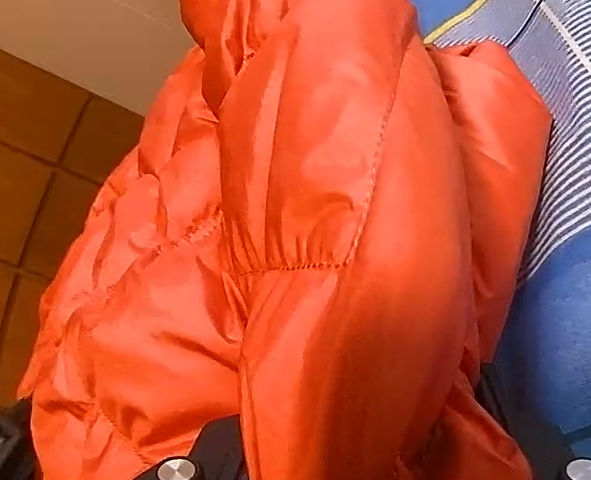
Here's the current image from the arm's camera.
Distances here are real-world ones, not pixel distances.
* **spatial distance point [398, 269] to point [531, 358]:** 2.9 inches
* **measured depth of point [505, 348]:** 5.4 inches
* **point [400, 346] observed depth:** 3.1 inches
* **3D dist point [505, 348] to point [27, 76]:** 72.7 inches
